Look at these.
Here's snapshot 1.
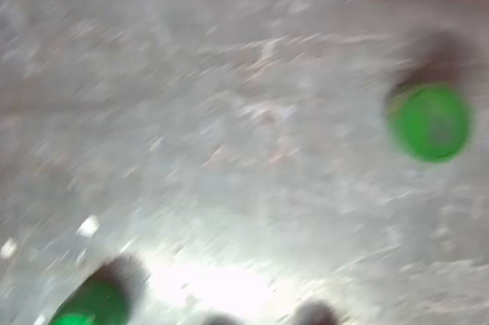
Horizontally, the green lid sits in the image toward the right.
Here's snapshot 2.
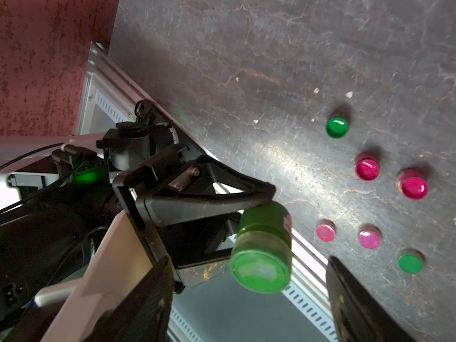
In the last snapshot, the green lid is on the right.
